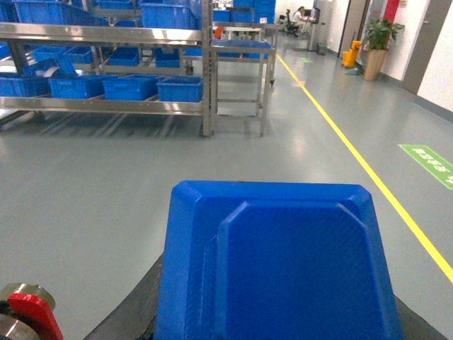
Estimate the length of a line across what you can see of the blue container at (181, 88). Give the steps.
True size: about 35.5 cm
Endpoints: (158, 88), (202, 88)
Size in pixels = 202 - 158 = 44 px
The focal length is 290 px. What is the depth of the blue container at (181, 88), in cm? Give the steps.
Depth = focal length * true size / size in pixels = 290 * 35.5 / 44 = 234.0 cm
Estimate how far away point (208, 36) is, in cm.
215.9
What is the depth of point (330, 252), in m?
0.064
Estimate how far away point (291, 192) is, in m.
0.066
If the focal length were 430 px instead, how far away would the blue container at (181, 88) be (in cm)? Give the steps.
Depth = focal length * true size / size in pixels = 430 * 35.5 / 44 = 346.9 cm
